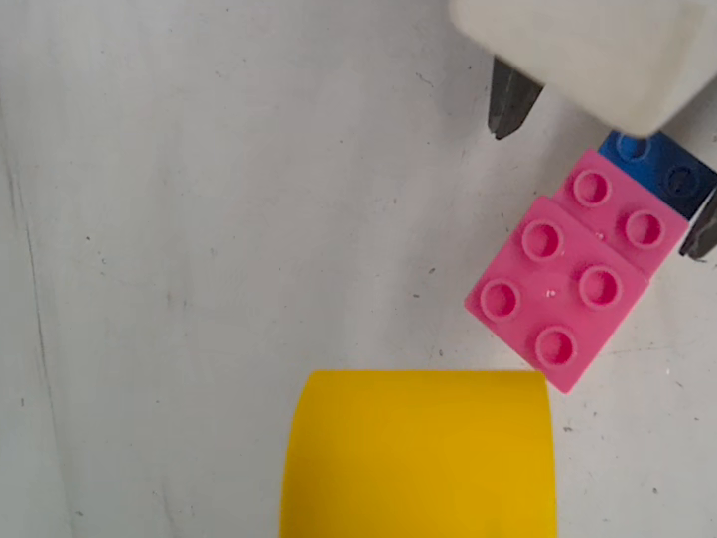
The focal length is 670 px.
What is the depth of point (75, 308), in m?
0.276
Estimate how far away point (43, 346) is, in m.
0.279
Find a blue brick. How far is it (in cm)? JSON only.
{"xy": [654, 160], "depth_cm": 17.9}
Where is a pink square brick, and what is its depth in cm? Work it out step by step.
Pixel: (555, 292)
Edges: (513, 349), (597, 235)
Span in pixels = sqrt((597 - 513)^2 + (349 - 235)^2) = 142 px
Actual span ≈ 3.3 cm
Distance = focal length * actual span / span in pixels = 670 * 3.3 / 142 = 15.6 cm
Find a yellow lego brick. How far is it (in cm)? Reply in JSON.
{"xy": [416, 495], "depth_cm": 7.4}
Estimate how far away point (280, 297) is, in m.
0.252
